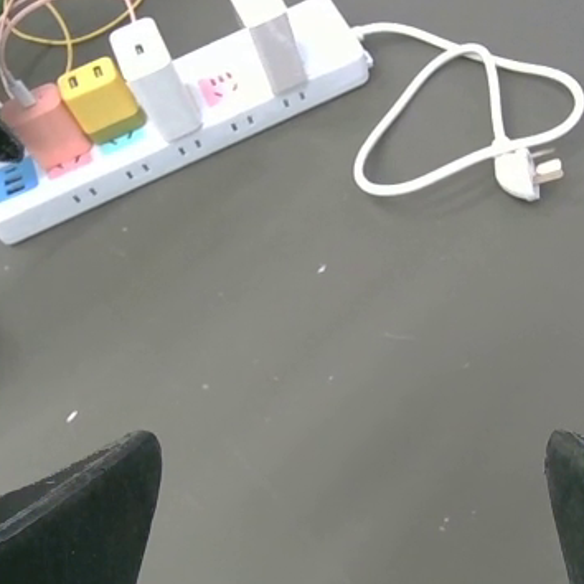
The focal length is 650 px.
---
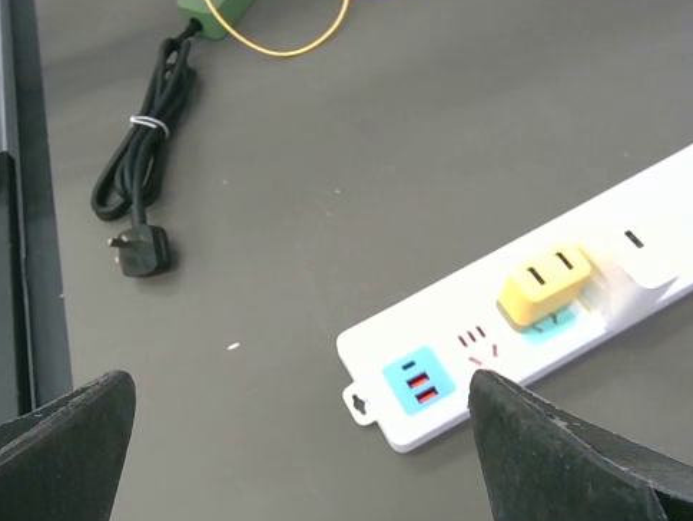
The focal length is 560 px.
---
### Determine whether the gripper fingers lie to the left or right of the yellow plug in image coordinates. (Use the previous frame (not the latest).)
right

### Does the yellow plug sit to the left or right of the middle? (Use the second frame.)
right

